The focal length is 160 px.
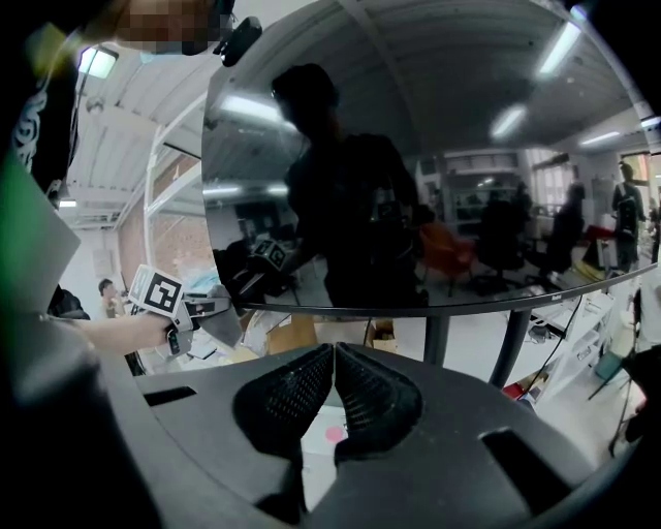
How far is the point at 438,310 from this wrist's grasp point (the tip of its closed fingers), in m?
0.146

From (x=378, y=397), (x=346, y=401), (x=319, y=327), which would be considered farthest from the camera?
(x=319, y=327)

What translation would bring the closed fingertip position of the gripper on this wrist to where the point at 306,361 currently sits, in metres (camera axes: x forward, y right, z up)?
(-0.026, -0.009, 0.000)

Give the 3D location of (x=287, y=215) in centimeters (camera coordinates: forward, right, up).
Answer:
(20.9, -6.6, 7.6)

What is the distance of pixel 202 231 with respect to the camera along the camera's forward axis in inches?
42.41

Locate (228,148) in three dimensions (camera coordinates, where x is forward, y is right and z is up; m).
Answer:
(0.217, -0.200, 0.229)

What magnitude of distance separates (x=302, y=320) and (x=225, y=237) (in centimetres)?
43.7

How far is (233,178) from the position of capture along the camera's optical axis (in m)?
0.229

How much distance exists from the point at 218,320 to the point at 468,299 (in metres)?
0.428

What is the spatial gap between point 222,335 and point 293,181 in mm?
327

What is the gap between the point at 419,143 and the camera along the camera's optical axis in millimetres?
128

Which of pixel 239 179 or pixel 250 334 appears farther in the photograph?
pixel 250 334

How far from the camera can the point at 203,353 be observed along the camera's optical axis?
1.736 feet

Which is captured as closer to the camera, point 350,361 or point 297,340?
point 350,361

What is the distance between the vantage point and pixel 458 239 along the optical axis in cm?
14.1

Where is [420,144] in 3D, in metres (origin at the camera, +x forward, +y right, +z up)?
(0.128, 0.093, 0.134)

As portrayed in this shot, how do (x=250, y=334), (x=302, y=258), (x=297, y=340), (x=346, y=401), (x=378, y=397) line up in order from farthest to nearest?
(x=297, y=340) > (x=250, y=334) > (x=302, y=258) > (x=346, y=401) > (x=378, y=397)

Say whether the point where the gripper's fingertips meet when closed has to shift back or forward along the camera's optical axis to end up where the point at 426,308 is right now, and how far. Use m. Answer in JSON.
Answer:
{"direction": "forward", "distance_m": 0.064}

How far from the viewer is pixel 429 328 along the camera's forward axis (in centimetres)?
27.3

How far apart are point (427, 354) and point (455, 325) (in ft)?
1.727

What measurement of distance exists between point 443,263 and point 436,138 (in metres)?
0.139

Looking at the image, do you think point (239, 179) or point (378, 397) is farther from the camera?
point (239, 179)

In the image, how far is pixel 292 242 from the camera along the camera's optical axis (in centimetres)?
21.7

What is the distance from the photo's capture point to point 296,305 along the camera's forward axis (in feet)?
0.793

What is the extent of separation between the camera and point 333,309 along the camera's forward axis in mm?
217

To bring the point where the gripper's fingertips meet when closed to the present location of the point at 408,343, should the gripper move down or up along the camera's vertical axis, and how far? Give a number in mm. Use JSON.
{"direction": "down", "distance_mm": 295}

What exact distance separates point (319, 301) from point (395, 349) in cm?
40.9
